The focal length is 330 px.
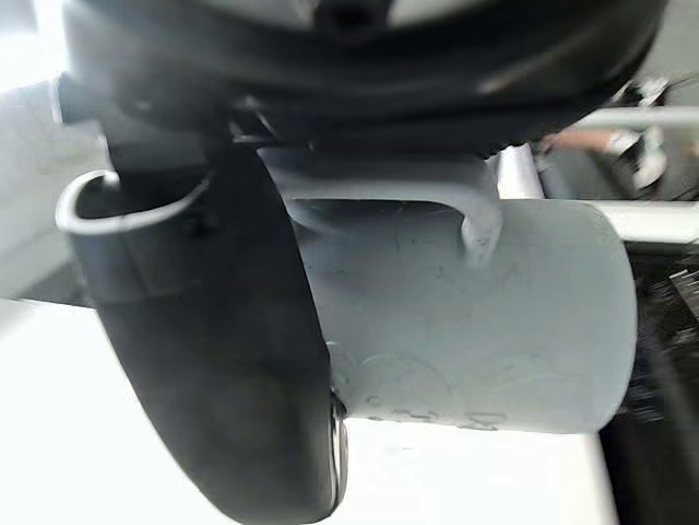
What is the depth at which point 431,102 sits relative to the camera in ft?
0.16

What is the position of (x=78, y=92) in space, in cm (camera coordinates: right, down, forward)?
(-3.7, -2.3, 4.4)

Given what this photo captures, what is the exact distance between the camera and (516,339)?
0.08 metres

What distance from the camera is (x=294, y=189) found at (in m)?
0.07

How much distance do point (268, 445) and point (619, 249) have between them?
0.10 meters

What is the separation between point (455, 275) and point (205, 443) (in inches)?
2.61

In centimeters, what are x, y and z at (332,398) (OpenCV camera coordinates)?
(-0.5, 3.2, 8.1)

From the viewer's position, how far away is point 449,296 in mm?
85

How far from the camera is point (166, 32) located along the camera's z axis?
0.127 feet

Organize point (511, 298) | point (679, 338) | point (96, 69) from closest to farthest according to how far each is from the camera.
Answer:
point (96, 69) → point (511, 298) → point (679, 338)

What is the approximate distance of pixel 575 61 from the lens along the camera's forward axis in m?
0.04

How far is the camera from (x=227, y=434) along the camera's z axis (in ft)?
0.20

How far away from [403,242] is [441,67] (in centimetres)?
4.6

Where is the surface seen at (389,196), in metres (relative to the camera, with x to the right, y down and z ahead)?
(0.007, -0.015, 0.067)

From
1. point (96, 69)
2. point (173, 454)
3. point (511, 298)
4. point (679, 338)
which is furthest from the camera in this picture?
point (679, 338)

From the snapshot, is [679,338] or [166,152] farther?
[679,338]

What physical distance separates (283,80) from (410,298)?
0.06 metres

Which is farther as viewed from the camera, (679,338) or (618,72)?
(679,338)

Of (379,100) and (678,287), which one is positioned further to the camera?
(678,287)

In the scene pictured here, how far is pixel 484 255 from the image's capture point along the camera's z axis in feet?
0.28

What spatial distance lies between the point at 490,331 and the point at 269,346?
0.06m

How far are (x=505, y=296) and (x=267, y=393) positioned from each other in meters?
0.06

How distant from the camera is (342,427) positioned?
8.6 centimetres
